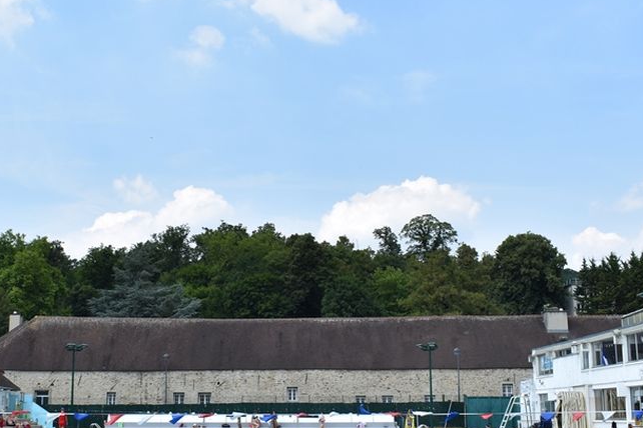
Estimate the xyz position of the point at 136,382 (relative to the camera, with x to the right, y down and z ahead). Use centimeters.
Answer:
(-1244, 1137, 5232)

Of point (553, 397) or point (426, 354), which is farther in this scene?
point (426, 354)

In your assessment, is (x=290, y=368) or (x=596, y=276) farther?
(x=596, y=276)

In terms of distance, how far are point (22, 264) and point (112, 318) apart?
1857 centimetres

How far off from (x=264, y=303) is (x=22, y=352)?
26.2 metres

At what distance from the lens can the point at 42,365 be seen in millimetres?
51283

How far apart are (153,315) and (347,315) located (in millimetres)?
18099

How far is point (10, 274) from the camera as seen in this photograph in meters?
70.9

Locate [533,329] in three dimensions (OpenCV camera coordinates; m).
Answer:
(14.70, 8.11, 56.27)

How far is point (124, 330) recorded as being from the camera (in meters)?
56.0

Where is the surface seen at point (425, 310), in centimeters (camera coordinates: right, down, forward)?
(927, 874, 7200)

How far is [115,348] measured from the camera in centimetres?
5405

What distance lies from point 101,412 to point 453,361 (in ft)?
75.8

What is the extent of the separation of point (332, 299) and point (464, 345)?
62.9ft

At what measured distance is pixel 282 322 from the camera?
57.7m

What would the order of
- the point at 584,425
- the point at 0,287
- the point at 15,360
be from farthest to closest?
the point at 0,287 > the point at 15,360 > the point at 584,425

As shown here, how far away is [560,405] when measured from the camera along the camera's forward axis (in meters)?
38.2

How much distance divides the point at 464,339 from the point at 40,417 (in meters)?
28.5

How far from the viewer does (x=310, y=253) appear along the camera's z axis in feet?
249

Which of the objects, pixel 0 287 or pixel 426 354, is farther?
pixel 0 287

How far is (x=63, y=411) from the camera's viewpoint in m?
47.0

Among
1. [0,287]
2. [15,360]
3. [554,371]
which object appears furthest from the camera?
[0,287]

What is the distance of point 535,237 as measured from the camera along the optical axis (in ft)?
250
